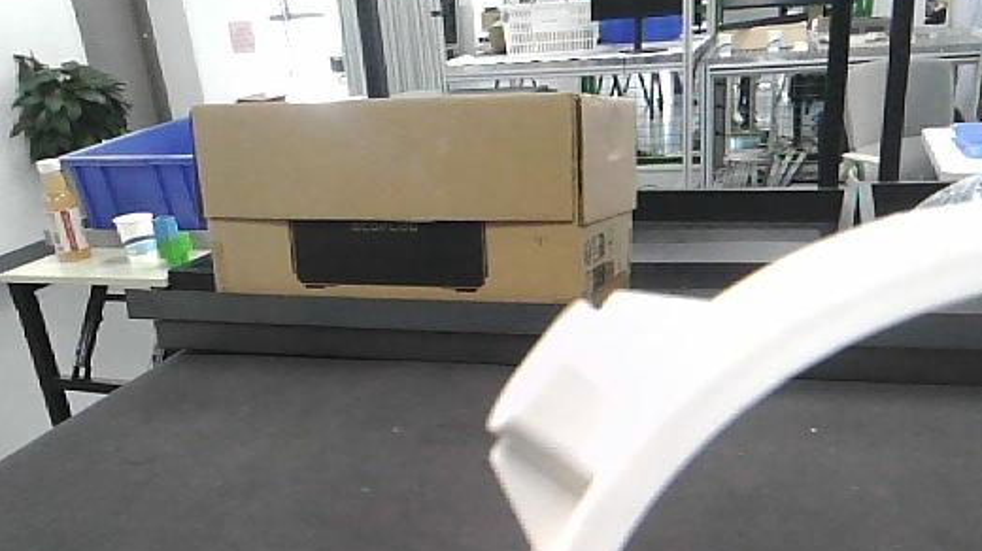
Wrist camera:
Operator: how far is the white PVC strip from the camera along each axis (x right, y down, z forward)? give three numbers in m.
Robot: [0.008, -0.001, 0.088]
